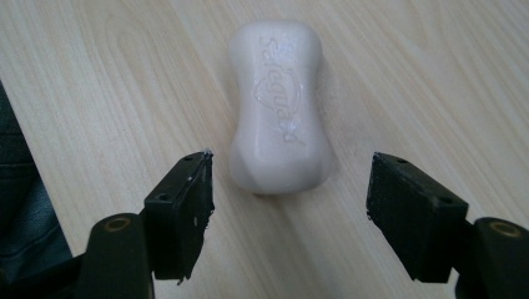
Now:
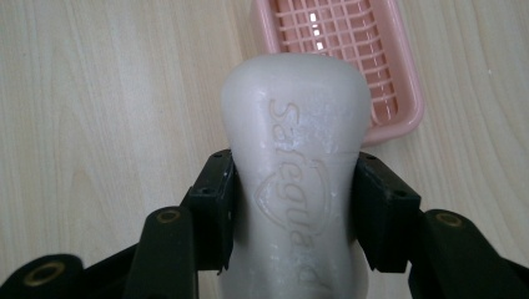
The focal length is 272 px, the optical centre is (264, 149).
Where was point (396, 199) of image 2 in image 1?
on the gripper
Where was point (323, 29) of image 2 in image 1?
out of view
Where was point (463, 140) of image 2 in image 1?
out of view
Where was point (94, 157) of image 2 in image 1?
out of view
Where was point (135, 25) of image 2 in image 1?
out of view
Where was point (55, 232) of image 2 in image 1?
[75, 26]
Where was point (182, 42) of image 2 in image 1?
out of view
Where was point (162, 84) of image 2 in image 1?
out of view
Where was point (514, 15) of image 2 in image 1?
out of view
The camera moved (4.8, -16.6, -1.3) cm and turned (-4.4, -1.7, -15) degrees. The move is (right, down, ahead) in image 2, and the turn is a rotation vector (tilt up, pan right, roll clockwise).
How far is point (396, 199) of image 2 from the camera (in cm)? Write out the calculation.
Same point in image 1: it moves with the camera, so can't triangulate
Depth by eye ≈ 6.4 cm
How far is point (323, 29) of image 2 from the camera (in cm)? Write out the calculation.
Same point in image 1: out of view, so can't triangulate
Depth by eye ≈ 18.0 cm
